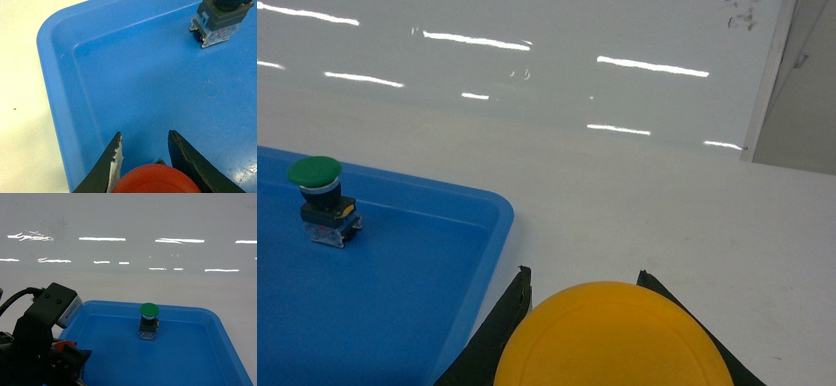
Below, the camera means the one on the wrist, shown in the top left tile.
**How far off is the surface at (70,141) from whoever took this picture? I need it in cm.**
11.2

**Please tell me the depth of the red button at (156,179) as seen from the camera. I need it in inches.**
2.5

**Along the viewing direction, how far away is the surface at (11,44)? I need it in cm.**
18.9

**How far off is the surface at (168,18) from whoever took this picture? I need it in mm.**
191

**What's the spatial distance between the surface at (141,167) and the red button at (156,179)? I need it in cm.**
0.9

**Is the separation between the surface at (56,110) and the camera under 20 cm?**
Yes

